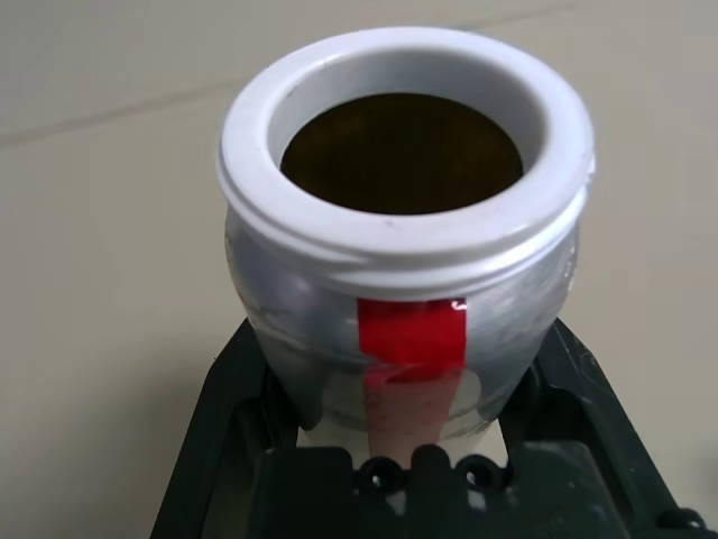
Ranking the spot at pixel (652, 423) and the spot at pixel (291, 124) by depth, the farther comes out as the spot at pixel (652, 423).
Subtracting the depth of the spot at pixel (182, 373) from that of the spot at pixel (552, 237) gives -13 cm.
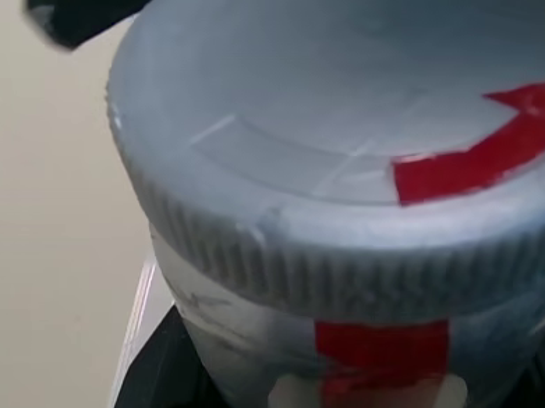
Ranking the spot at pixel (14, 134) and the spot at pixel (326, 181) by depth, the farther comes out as the spot at pixel (14, 134).
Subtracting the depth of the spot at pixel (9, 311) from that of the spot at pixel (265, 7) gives -21 cm.
